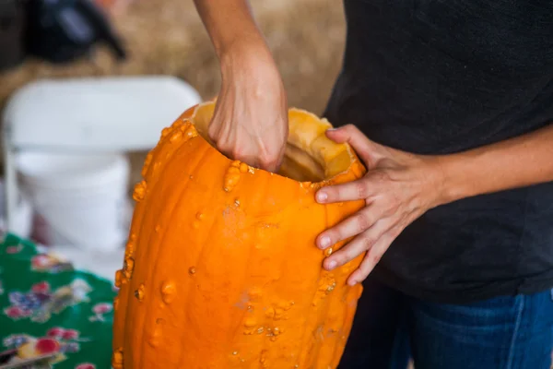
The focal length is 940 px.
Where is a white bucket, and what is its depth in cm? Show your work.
Pixel: (78, 197)
Edge pixels: (17, 158), (127, 230)
Apparent size = √((127 − 17)² + (230 − 158)²) = 131 px
True size ≈ 34.0 cm
Distance = focal length × true size / apparent size = 940 × 34.0 / 131 = 244.0 cm
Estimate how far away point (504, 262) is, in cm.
121.8
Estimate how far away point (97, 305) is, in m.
1.430
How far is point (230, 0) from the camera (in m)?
1.144
